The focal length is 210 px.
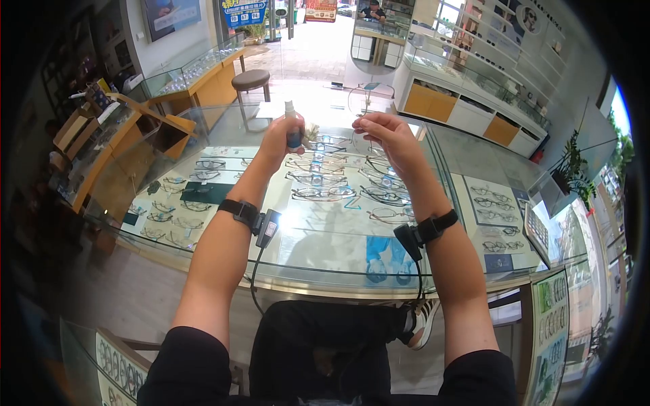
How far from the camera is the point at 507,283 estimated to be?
558 millimetres

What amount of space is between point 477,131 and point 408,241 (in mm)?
2624

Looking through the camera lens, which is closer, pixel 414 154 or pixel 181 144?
pixel 414 154

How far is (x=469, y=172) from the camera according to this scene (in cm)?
79.4

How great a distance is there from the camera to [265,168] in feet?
1.153

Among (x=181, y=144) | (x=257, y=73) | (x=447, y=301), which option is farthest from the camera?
(x=257, y=73)

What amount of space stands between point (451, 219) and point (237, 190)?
0.362 meters

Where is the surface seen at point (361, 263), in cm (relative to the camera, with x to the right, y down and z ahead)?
(10.8, 15.5, 57.2)

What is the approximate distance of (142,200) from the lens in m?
0.630

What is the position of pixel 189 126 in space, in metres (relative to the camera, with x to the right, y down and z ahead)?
(-0.390, -0.241, 0.480)

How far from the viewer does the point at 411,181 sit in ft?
1.043

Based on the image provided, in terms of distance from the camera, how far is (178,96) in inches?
61.24

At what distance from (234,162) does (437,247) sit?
0.728 m

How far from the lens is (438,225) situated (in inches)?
11.78

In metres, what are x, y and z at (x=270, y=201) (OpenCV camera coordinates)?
(-0.173, -0.024, 0.671)

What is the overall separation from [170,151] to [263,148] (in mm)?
392

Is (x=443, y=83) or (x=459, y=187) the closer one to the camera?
(x=459, y=187)

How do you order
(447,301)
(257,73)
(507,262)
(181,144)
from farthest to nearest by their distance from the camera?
(257,73)
(507,262)
(181,144)
(447,301)

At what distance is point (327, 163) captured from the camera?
479mm

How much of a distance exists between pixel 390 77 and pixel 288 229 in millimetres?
2212

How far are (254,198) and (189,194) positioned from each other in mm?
492

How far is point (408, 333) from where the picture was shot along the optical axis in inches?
21.39

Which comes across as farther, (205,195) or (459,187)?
(459,187)
